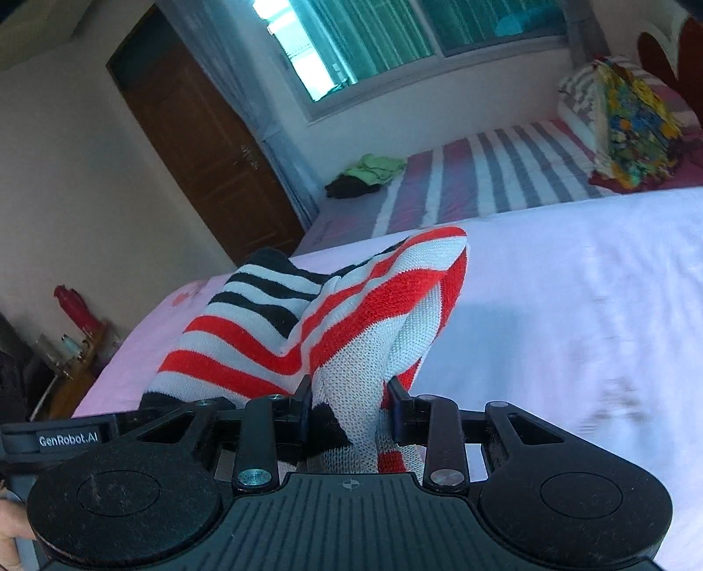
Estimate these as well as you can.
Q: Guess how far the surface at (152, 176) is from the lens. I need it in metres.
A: About 2.04 m.
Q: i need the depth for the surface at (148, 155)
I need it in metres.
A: About 1.97 m.
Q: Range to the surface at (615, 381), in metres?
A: About 0.19 m.
